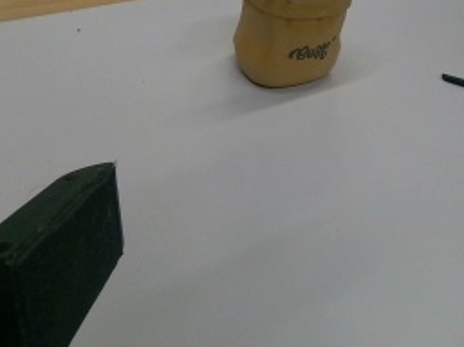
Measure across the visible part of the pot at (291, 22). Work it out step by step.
Physical size ≈ 7.3 cm
Opposite edges: (243, 5), (342, 25)
Size in the image = √((342 - 243)² + (25 - 5)²) = 101 px
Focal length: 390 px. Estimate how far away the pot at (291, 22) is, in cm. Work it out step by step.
Depth = focal length × physical size / size in the image = 390 × 7.3 / 101 = 28.2 cm
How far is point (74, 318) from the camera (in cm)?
7.4
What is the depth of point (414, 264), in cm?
21.2
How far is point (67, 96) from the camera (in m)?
0.28
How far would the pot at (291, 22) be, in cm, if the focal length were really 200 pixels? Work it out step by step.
Depth = focal length × physical size / size in the image = 200 × 7.3 / 101 = 14.5 cm
